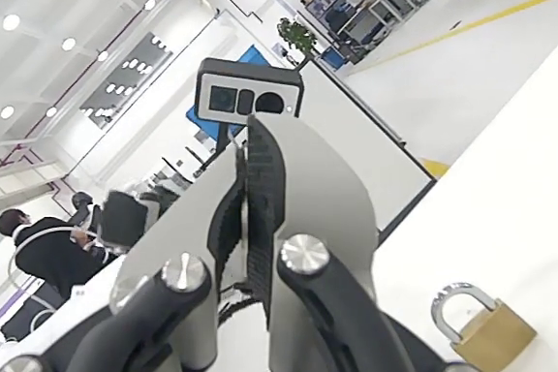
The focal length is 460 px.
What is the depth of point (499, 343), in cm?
28.9
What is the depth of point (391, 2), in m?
5.914
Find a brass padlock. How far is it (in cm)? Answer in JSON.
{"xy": [494, 337], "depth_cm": 28.9}
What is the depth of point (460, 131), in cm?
252.9
